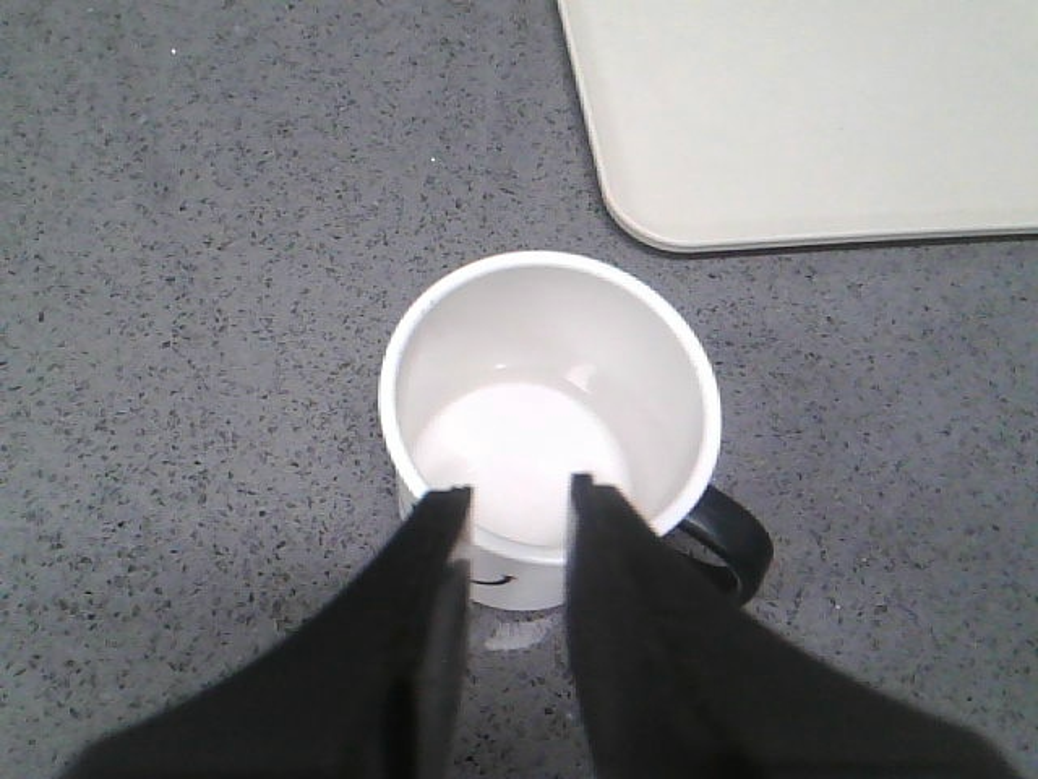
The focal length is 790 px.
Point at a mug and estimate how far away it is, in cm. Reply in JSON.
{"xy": [539, 369], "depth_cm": 28.7}
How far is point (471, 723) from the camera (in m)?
0.253
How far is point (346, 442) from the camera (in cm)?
29.2
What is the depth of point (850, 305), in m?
0.348
